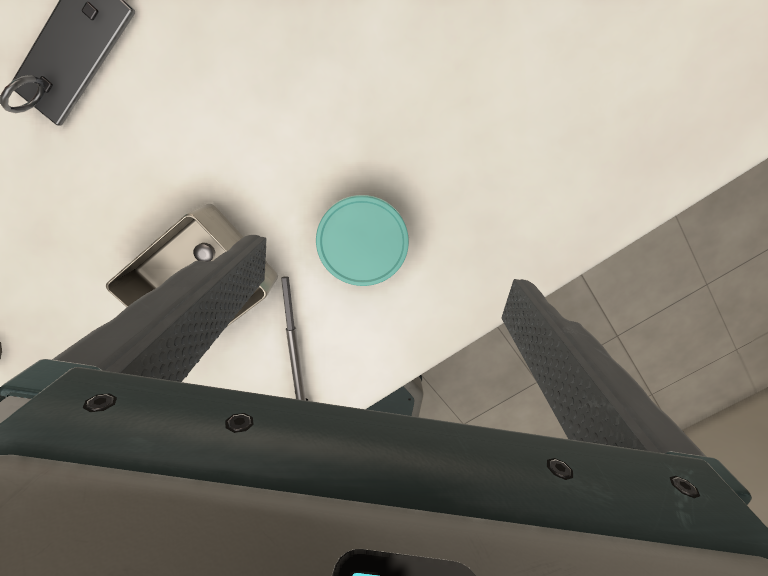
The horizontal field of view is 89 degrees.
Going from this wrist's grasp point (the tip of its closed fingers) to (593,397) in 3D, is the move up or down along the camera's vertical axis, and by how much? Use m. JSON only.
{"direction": "down", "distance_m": 0.039}

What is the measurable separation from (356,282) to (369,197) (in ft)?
0.33

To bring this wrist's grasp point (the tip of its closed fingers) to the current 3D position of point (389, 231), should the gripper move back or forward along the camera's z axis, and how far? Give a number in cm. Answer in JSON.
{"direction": "forward", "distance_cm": 23.1}

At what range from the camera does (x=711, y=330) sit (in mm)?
1385

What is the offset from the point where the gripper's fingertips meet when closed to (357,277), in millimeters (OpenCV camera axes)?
(-33, -7, 251)

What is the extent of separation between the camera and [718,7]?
40.1cm

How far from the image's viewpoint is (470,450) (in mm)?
73

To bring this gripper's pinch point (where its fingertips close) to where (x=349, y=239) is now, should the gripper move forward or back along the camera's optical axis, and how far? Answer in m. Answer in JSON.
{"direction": "forward", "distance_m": 0.233}

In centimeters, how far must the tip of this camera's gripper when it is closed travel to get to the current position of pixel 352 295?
31.0

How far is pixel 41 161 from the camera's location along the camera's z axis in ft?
1.45

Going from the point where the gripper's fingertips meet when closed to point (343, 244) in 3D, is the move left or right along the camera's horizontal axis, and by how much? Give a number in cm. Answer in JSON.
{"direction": "left", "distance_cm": 4.8}

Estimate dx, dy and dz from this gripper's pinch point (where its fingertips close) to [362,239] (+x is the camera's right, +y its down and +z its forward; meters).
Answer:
(-0.026, -0.050, 0.233)

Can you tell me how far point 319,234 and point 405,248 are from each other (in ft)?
0.32

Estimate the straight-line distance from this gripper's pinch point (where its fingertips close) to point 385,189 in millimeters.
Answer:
278

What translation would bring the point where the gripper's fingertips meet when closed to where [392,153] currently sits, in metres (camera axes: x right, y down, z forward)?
(0.007, -0.148, 0.240)

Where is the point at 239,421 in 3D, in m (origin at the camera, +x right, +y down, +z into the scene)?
(-0.025, 0.023, 0.069)

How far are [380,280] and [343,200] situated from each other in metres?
0.10

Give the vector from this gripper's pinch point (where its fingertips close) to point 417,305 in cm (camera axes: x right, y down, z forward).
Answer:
(4.2, 2.8, 31.5)

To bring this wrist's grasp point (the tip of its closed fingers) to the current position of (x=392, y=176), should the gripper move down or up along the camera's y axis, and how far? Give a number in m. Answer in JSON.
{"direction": "up", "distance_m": 0.125}

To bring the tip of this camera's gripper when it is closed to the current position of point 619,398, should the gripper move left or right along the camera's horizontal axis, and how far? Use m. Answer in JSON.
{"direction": "right", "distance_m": 0.068}
